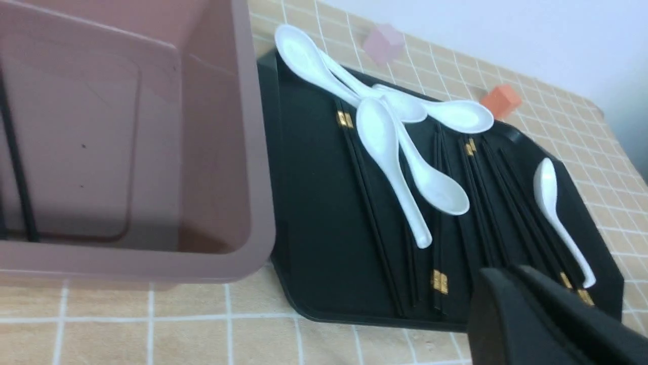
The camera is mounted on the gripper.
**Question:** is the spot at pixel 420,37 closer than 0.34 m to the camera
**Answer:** Nope

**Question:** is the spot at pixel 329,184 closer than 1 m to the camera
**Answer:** Yep

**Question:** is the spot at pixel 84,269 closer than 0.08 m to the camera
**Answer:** Nope

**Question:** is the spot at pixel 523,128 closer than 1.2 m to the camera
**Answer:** Yep

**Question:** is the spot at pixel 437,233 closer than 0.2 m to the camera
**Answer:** Nope

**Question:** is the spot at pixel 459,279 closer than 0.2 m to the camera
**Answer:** Nope

